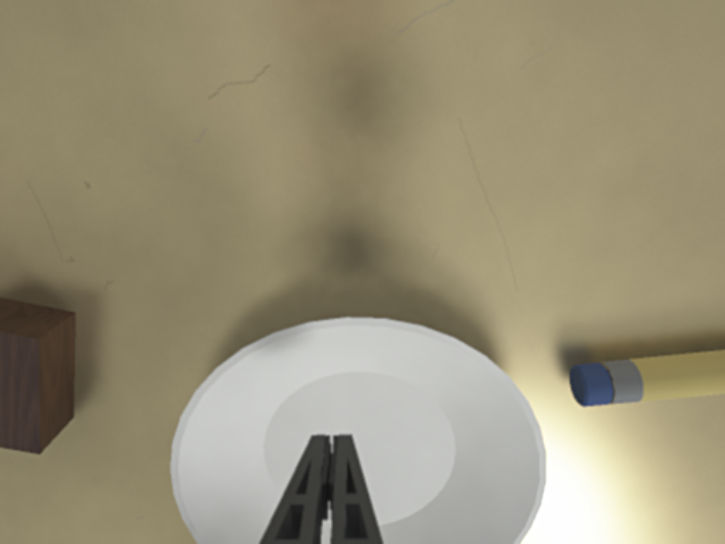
Which object lies further away from the lens, pixel (x=619, y=196) or the plate at (x=401, y=415)?
(A) the plate at (x=401, y=415)
(B) pixel (x=619, y=196)
-> (A)
Which object lies further away from the lens, pixel (x=612, y=514) or the marker at (x=649, y=378)?
(A) pixel (x=612, y=514)
(B) the marker at (x=649, y=378)
-> (A)
Which object lies further away from the lens, pixel (x=647, y=424) or pixel (x=136, y=160)?
(A) pixel (x=647, y=424)
(B) pixel (x=136, y=160)
-> (A)
